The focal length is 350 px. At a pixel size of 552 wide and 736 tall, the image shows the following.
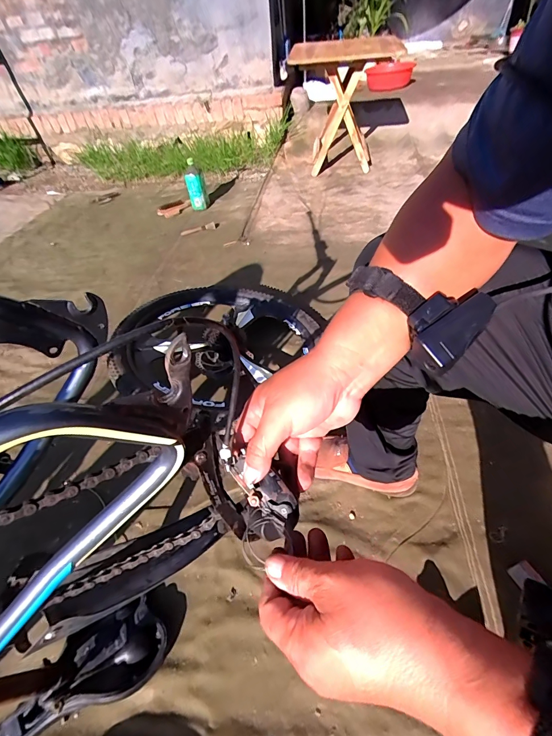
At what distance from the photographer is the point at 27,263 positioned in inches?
57.13

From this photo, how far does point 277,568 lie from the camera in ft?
0.808

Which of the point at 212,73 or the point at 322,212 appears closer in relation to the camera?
the point at 322,212

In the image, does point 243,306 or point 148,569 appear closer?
point 148,569

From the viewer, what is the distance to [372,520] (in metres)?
0.644

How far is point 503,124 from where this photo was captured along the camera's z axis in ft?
0.748

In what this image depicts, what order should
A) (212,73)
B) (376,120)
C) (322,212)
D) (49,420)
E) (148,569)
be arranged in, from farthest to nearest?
(376,120), (212,73), (322,212), (148,569), (49,420)

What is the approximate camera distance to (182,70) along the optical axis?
6.369ft

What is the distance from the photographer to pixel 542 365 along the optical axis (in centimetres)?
33.7

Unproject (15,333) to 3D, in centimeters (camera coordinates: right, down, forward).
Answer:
(-20.7, -2.7, 27.4)

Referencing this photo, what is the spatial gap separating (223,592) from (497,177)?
66.0 centimetres

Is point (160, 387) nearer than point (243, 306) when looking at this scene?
Yes

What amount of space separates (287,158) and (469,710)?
2326 millimetres

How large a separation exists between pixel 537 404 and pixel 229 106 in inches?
94.10

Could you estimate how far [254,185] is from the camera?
1833mm

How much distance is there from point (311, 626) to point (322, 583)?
22 mm

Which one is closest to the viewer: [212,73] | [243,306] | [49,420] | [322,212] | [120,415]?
[49,420]

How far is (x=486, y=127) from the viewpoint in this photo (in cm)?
24.6

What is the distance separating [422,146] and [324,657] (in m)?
2.410

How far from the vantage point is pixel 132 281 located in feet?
4.275

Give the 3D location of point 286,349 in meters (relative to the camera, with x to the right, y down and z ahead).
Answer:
(0.028, -0.050, 0.957)

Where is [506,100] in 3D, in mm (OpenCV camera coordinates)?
(150, -173, 224)

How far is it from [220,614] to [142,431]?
0.497 metres
